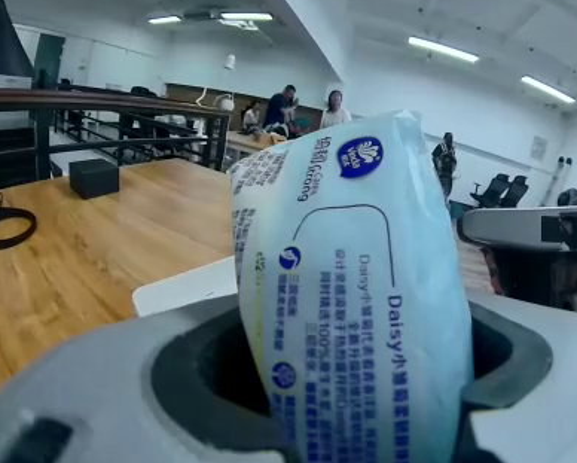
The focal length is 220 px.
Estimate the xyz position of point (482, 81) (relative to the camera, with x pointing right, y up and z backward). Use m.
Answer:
(4.020, 3.112, -2.868)

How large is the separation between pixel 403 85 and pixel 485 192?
314.5 centimetres

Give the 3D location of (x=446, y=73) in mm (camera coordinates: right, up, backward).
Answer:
(3219, 3286, -3153)

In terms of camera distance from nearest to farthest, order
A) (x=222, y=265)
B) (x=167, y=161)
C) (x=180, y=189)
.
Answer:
(x=222, y=265) → (x=180, y=189) → (x=167, y=161)

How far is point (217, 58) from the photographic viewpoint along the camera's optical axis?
16.332ft

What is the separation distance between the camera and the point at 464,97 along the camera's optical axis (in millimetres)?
3213

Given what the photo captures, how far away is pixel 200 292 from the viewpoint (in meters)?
0.314

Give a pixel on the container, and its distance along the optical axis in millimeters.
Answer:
[186,285], 320 millimeters

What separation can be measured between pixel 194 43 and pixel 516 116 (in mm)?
8694

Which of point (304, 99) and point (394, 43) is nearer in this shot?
point (394, 43)

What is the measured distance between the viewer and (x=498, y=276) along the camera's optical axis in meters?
0.140

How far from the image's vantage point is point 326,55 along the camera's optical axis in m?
2.765

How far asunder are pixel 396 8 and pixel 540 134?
4472mm

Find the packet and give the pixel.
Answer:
(347, 320)

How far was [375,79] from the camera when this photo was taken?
3862 mm

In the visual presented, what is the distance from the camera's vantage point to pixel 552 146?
2.663m

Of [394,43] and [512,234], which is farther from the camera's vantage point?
[394,43]

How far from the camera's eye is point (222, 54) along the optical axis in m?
4.890

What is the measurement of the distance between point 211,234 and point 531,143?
6.352 meters
